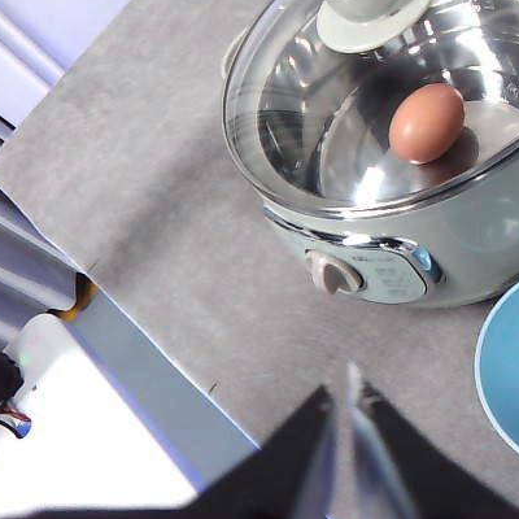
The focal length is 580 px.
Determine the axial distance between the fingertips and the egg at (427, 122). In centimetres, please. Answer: 27.2 centimeters.
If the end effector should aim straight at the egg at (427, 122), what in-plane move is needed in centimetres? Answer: 5.3 centimeters to the right, 3.2 centimeters up.
